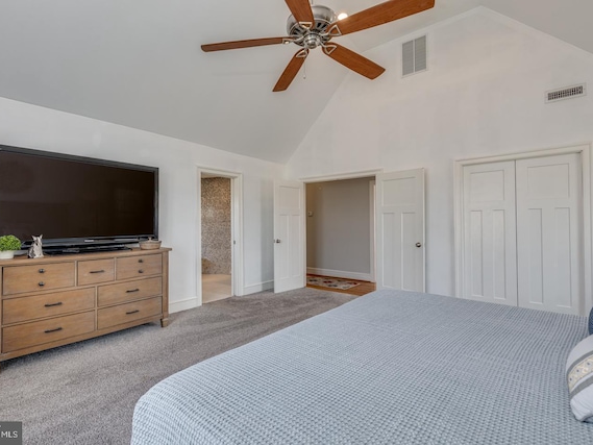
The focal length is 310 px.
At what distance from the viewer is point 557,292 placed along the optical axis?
3481 mm

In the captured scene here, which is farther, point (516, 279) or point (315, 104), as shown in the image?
point (315, 104)

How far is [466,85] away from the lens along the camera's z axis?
3962mm

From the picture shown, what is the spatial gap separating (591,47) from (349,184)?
13.8ft

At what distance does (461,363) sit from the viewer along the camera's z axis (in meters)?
1.18

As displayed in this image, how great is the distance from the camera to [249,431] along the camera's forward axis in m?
0.77

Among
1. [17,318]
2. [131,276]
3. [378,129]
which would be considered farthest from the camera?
[378,129]

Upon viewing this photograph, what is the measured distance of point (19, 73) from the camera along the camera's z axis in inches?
103

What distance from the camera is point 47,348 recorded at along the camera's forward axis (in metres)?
2.57

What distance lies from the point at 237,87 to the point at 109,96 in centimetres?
146

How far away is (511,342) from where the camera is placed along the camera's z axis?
1.39 metres

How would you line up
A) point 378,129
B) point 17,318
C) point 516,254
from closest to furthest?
point 17,318
point 516,254
point 378,129

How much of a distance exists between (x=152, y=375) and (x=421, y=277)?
334 centimetres

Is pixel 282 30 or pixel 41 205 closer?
pixel 41 205

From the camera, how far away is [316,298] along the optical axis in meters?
4.88

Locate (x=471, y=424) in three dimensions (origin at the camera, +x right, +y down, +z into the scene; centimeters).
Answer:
(44, 51, 81)

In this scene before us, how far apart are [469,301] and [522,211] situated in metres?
2.19

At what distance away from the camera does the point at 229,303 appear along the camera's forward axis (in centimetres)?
450

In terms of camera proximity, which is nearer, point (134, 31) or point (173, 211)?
point (134, 31)

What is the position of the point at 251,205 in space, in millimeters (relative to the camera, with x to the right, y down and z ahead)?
(-772, -284, 5245)

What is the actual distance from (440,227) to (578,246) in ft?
4.38

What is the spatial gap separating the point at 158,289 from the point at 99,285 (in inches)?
24.9

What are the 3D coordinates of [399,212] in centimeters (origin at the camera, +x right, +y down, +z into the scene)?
(144, -15, 441)
